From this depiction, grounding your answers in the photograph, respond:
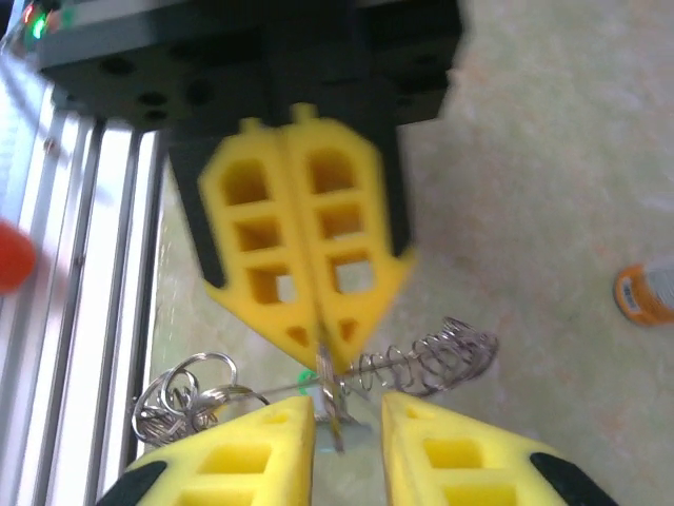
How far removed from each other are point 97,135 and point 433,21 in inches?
12.58

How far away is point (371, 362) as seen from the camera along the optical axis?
1.000 feet

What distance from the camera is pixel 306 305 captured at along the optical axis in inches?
3.81

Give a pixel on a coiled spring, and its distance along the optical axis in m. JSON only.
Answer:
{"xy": [427, 364], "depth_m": 0.309}

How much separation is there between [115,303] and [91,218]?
0.069 m

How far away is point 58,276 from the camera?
293mm

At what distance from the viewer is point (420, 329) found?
318mm

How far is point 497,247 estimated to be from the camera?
34.9cm

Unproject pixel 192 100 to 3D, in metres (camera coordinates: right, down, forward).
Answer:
(-0.035, -0.036, 0.096)

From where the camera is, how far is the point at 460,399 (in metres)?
0.307

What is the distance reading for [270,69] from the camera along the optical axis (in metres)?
0.087

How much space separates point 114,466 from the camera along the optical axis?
0.265 m

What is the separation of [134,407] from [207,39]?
26.6cm

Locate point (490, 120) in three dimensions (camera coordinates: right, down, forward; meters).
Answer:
(0.143, -0.126, 0.388)

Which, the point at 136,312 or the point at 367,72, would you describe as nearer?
the point at 367,72

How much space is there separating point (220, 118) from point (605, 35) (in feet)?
1.704

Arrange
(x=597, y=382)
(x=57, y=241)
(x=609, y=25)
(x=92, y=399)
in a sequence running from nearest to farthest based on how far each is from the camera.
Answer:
(x=92, y=399) → (x=57, y=241) → (x=597, y=382) → (x=609, y=25)

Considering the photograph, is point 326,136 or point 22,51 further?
point 22,51
